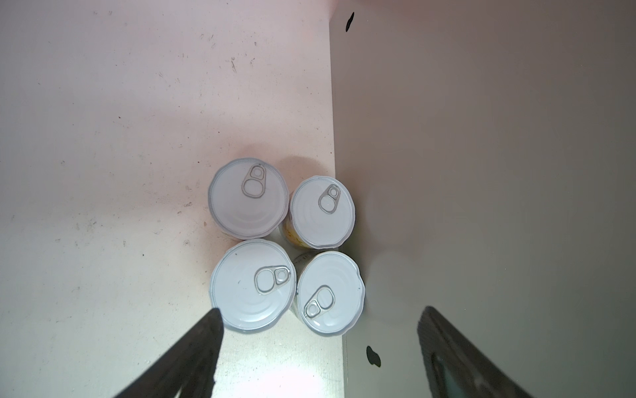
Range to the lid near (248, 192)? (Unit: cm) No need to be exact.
approx. 21 cm
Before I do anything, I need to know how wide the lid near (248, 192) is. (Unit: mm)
approx. 73 mm
